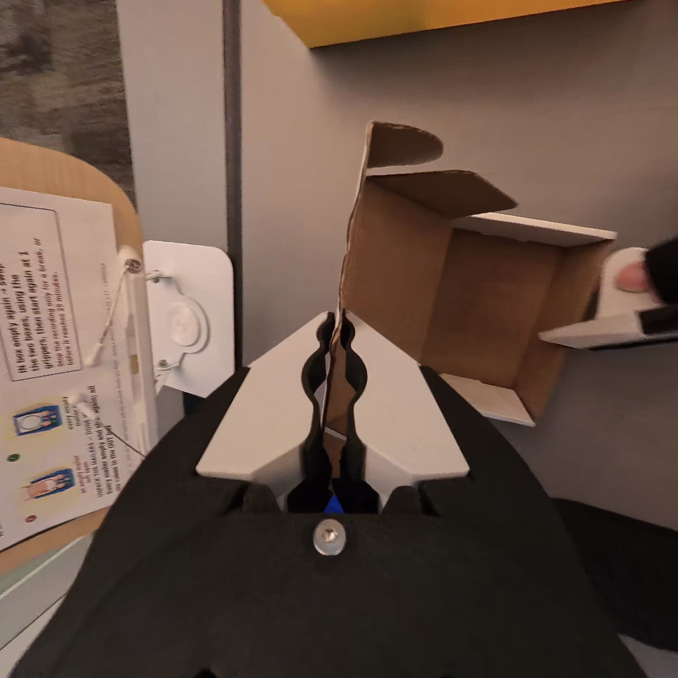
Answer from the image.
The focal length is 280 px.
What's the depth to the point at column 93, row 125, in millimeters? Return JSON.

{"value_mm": 1296}

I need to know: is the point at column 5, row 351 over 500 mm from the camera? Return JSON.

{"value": false}

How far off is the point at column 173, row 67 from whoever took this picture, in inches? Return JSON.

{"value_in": 13.0}

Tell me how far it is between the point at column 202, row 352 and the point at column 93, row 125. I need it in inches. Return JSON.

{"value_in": 63.5}

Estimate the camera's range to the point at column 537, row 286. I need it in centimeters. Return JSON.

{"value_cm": 25.5}

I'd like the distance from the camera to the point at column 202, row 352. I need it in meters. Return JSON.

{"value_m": 0.419}

